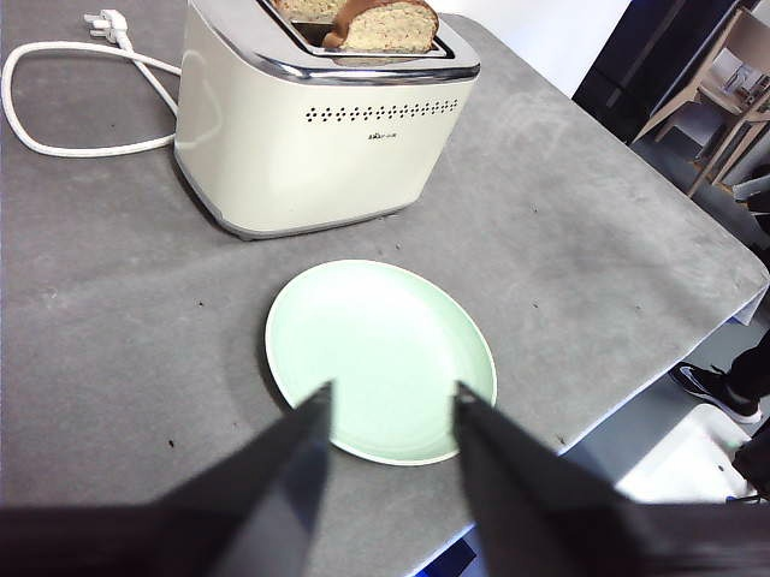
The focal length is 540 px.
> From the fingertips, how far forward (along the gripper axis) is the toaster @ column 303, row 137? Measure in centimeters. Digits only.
32.4
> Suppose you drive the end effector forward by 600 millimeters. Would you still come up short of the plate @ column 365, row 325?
no
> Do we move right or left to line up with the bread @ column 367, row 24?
left
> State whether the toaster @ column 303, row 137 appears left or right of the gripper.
left
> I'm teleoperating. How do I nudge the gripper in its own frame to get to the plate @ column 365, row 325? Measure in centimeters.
left: 2.5, down: 12.8 and forward: 32.7
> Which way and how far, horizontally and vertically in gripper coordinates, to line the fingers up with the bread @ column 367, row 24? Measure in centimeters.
left: 2.0 and up: 11.4
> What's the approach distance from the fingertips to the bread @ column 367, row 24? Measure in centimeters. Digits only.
34.6
